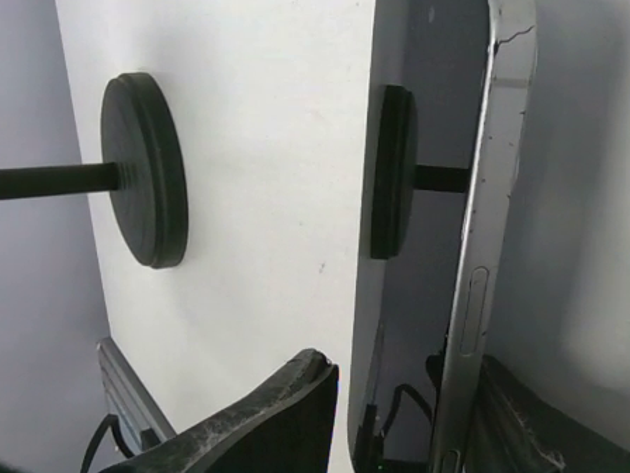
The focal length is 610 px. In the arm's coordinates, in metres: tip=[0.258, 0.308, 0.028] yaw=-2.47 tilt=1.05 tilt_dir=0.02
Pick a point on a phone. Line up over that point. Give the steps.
Phone: pixel (454, 14)
Spot straight below the gripper: (397, 368)
Offset right in the picture: about 0.027 m
Offset up in the picture: about 0.077 m
Picture right, in the arm's axes = (cos(yaw), sin(yaw)) = (cos(-2.47), sin(-2.47)) = (-0.783, -0.622)
Picture up, in the arm's axes = (-sin(yaw), cos(yaw)) = (0.622, -0.783)
Move = offset right * picture right + offset up * picture up = 0.027 * (-0.783, -0.622) + 0.077 * (0.622, -0.783) = (0.027, -0.077) m
New position = tip + move = (0.258, 0.308) + (0.027, -0.077) = (0.285, 0.231) m
Length of the move = sqrt(0.027^2 + (-0.077)^2) = 0.082 m
Lined up before the move (within 0.02 m)? 0.082 >= 0.02, so no
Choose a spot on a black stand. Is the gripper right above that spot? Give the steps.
Black stand: pixel (141, 173)
Spot straight below the gripper: (397, 368)
Offset right in the picture: about -0.240 m
Offset up in the picture: about 0.024 m
Picture right, in the arm's axes = (cos(yaw), sin(yaw)) = (cos(-2.47), sin(-2.47)) = (-0.783, -0.622)
Picture up, in the arm's axes = (-sin(yaw), cos(yaw)) = (0.622, -0.783)
Move = offset right * picture right + offset up * picture up = -0.240 * (-0.783, -0.622) + 0.024 * (0.622, -0.783) = (0.203, 0.130) m
New position = tip + move = (0.258, 0.308) + (0.203, 0.130) = (0.461, 0.438) m
Length of the move = sqrt(0.203^2 + 0.130^2) = 0.241 m
Lined up (within 0.02 m)? 0.241 >= 0.02, so no
